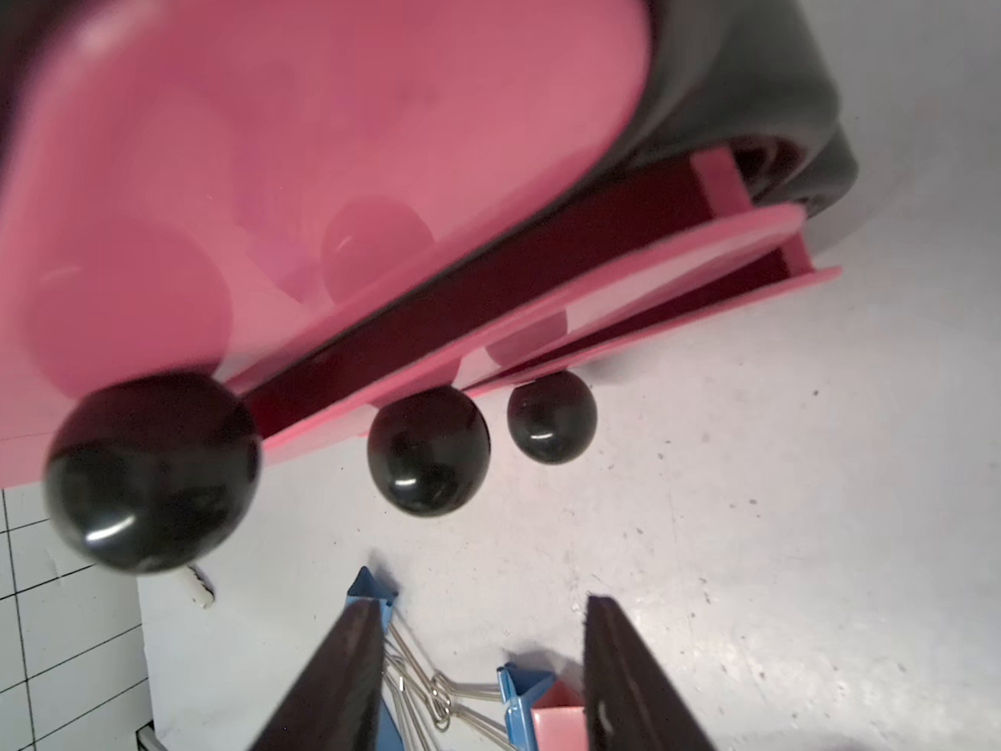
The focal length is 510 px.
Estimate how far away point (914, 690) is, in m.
0.142
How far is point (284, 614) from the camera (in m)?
0.356
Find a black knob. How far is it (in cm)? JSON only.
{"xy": [427, 434], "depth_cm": 12.7}
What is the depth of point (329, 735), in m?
0.065
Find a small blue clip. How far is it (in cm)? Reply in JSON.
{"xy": [524, 685], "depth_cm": 22.3}
